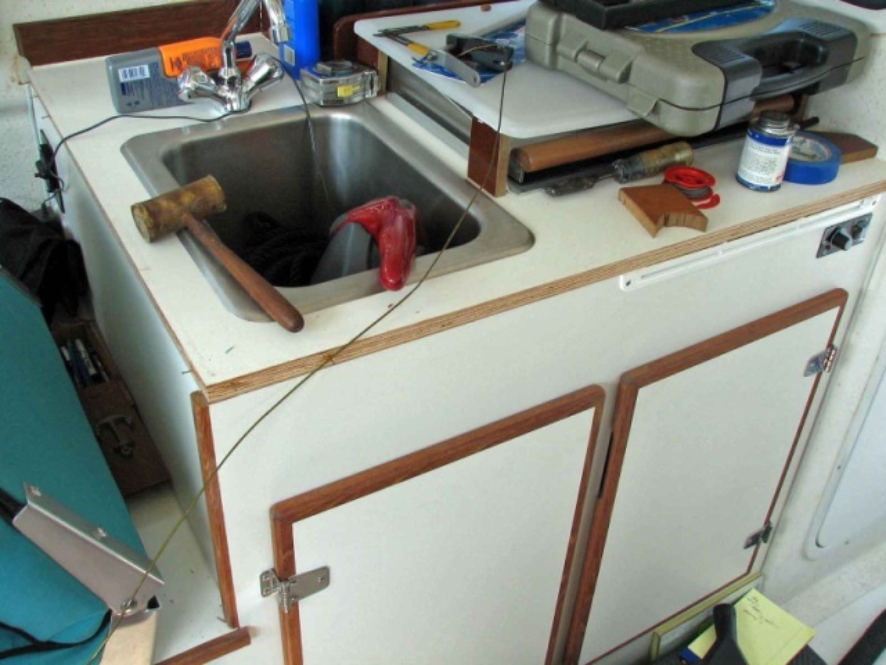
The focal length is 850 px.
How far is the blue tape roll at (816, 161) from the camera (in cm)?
113.9
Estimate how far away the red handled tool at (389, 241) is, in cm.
96.2
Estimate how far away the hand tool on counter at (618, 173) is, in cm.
111.4
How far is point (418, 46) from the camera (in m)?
1.263
